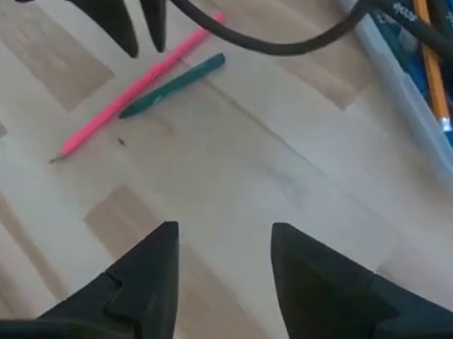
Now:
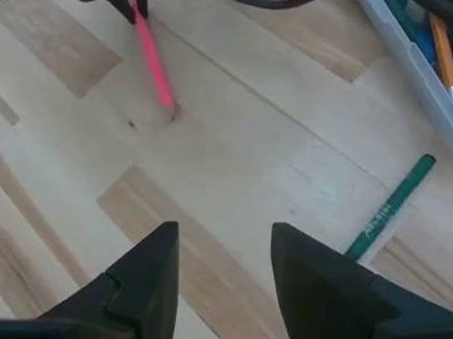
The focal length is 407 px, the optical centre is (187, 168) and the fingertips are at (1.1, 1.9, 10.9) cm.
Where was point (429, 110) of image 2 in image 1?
[420, 140]
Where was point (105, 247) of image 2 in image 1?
[89, 267]
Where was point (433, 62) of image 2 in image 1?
[425, 93]
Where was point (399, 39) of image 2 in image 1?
[393, 69]
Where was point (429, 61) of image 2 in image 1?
[421, 91]
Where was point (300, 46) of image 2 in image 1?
[294, 70]
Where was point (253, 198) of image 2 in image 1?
[242, 220]
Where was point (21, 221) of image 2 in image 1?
[5, 237]
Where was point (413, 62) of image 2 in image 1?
[405, 92]
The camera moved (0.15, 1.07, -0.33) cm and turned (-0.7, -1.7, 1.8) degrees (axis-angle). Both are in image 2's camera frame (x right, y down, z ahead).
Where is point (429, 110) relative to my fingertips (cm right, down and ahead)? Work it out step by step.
In image 1: (420, 140)
Lens distortion: small
Corrected for the turn = (420, 140) rotated by (0.7, 1.7, -1.8) degrees = (435, 127)
Parallax in y = 127 - 110 = 17 px
Pixels from centre = 127 - 168 = -41 px
Depth = (focal length * move down - pixels from centre * move ahead) / parallax = (407 * 1.07 - (-41) * (-0.33)) / 17 = (435.49 - 13.53) / 17 = 421.96 / 17 = 24.8 cm
Right of the camera ≈ 14.9 cm
Down from the camera ≈ -3.6 cm
Offset = (right, down, depth) - fingertips = (14.9, -3.6, 24.8) - (1.1, 1.9, 10.9) = (13.8, -5.5, 13.9) cm
If I closed now, would that point be between the fingertips? no
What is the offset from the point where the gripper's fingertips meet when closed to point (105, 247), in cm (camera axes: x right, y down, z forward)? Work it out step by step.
In image 1: (89, 267)
Lens distortion: small
Corrected for the turn = (89, 267) rotated by (0.7, 1.7, -1.8) degrees = (105, 264)
Parallax in y = 264 - 247 = 17 px
Pixels from centre = 264 - 168 = 96 px
Depth = (focal length * move down - pixels from centre * move ahead) / parallax = (407 * 1.07 - 96 * (-0.33)) / 17 = (435.49 - (-31.68)) / 17 = 467.17 / 17 = 27.5 cm
Right of the camera = (x - centre x) * depth / focal length = (105 - 187) * 27.5 / 407 = -5.5 cm
Down from the camera = (y - centre y) * depth / focal length = (247 - 168) * 27.5 / 407 = 5.3 cm
Offset = (right, down, depth) - fingertips = (-5.5, 5.3, 27.5) - (1.1, 1.9, 10.9) = (-6.6, 3.4, 16.6) cm
If I closed now, would that point be between the fingertips? no
